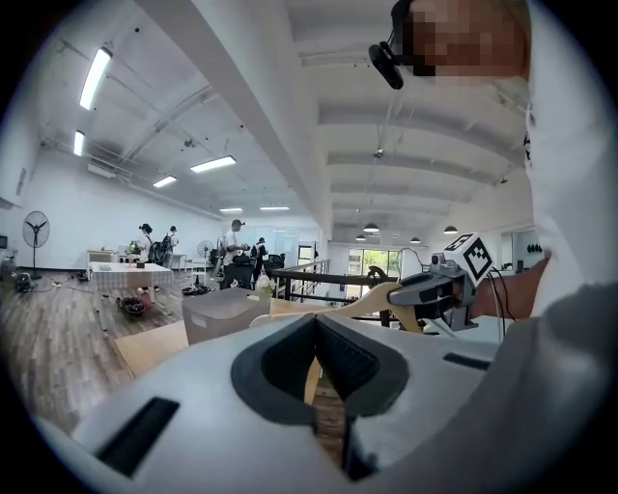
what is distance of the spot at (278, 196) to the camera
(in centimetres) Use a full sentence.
From the lens, the spot at (278, 196) is about 568.3 centimetres away.
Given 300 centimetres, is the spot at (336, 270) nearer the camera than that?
no
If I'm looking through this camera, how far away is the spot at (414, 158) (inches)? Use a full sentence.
The spot at (414, 158) is at a depth of 118.9 inches.
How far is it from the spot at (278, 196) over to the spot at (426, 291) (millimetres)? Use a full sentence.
Measured in 3D, the distance from the spot at (278, 196) to the spot at (426, 291) is 6053 millimetres.
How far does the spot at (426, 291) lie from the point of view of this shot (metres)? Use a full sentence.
Looking through the camera, the spot at (426, 291) is about 0.186 metres away.
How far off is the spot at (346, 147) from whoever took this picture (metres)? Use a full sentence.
The spot at (346, 147) appears at a camera distance of 3.039 metres.
